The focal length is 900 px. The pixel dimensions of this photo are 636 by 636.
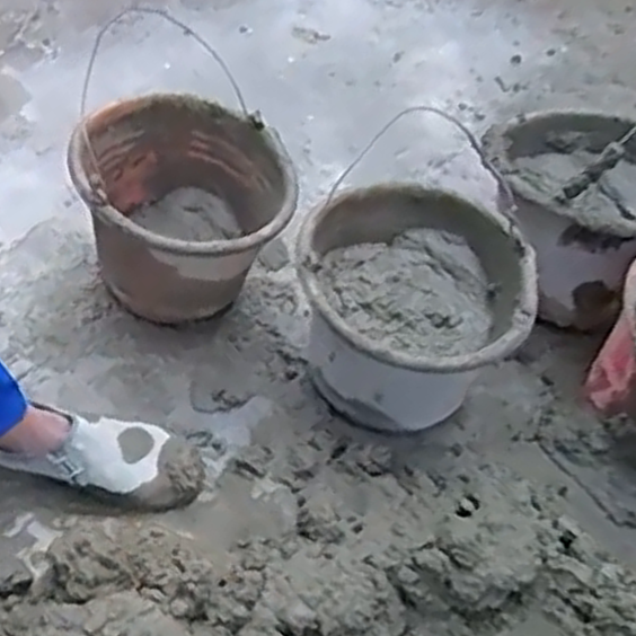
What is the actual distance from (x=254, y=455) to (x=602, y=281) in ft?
1.64

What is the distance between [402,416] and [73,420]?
400 mm

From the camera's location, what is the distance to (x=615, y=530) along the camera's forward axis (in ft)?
3.63

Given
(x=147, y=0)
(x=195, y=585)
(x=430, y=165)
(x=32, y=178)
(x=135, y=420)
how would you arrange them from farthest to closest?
(x=147, y=0)
(x=430, y=165)
(x=32, y=178)
(x=135, y=420)
(x=195, y=585)

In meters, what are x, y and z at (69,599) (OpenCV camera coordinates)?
(-0.240, 0.272, 0.836)

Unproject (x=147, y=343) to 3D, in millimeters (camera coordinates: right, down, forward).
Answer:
(-232, 34, 1193)

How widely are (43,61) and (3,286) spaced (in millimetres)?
573

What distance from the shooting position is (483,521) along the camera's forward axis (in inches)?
37.41

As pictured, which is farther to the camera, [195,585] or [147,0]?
[147,0]

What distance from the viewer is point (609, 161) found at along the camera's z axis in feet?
3.68

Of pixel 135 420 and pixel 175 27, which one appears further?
pixel 175 27

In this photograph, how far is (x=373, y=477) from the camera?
1017 millimetres

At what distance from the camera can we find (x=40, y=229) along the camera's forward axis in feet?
4.19

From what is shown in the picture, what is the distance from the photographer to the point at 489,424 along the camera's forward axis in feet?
3.92

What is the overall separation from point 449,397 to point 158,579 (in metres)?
0.45

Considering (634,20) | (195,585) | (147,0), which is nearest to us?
(195,585)

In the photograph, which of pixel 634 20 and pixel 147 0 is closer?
pixel 147 0

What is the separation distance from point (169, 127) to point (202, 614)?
0.68 metres

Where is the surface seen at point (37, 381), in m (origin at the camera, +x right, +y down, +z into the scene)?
(-0.353, 0.080, 1.091)

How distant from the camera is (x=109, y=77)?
5.195 feet

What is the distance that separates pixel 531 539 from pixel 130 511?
42.0 cm

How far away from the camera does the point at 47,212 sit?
130.6cm

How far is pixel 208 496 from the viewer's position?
1.02 metres
